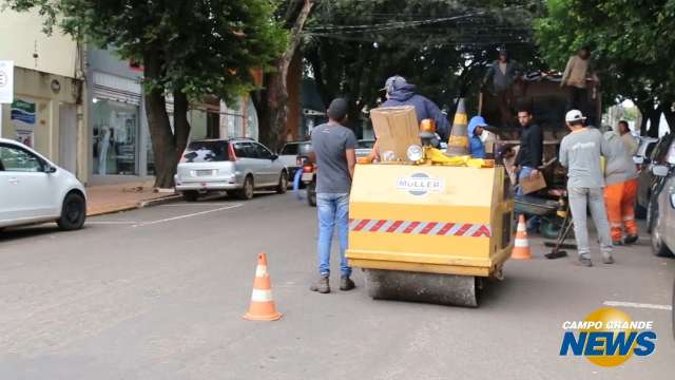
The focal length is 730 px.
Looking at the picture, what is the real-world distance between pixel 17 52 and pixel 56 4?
2.03 meters

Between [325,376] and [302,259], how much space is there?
15.1ft

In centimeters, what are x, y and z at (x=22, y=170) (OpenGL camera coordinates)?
(-509, 32, -1184)

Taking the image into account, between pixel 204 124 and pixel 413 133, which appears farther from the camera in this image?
pixel 204 124

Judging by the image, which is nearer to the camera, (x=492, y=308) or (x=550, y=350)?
(x=550, y=350)

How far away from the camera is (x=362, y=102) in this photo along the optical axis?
119ft

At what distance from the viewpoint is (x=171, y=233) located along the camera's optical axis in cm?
1218

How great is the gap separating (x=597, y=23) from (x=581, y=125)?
7.17 meters

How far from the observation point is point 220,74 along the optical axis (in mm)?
19578

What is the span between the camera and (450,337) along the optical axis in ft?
19.1

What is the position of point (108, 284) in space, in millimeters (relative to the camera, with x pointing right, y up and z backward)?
(-2443, -1005, -7797)

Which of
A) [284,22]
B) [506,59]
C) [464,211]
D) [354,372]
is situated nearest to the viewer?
[354,372]

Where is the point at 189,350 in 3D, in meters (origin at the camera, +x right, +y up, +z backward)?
(-1.10, -1.19, -5.43)

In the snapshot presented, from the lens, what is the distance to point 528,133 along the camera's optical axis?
1096 centimetres

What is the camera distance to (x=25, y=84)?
65.3 feet

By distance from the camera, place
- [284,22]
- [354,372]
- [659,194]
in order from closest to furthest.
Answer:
[354,372] < [659,194] < [284,22]

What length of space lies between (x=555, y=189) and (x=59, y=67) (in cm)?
1543

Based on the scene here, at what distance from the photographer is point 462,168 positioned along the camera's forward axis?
653cm

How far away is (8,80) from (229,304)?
8.91m

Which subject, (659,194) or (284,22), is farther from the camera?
(284,22)

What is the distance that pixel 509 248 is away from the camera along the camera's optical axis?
7.43m

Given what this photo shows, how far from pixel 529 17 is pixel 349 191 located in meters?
25.5

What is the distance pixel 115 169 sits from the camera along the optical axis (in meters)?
24.9
